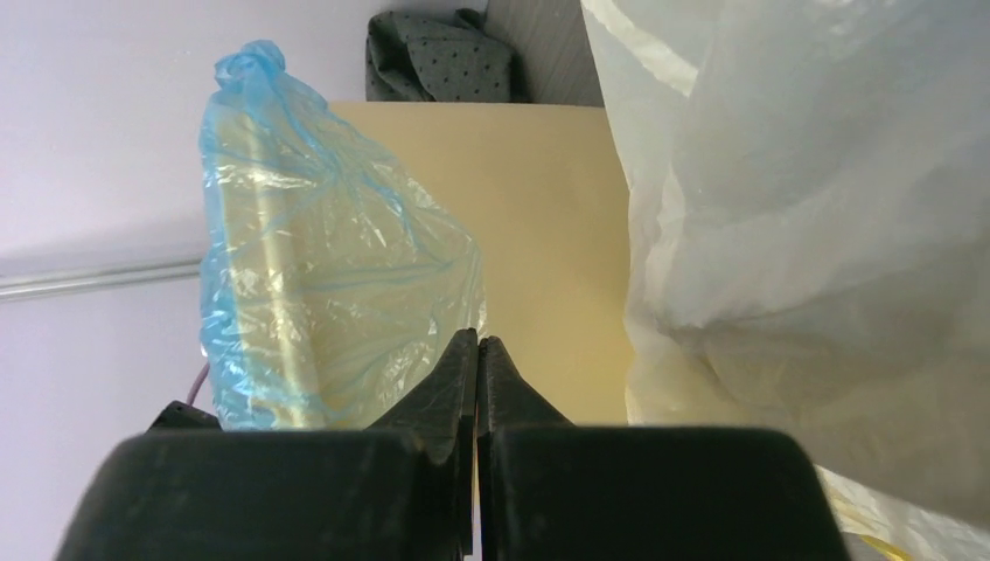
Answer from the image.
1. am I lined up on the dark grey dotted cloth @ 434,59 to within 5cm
Nope
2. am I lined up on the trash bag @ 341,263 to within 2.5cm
Nope
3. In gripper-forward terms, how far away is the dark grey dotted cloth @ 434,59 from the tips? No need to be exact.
About 0.39m along the axis.
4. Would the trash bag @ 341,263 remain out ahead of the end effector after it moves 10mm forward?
Yep
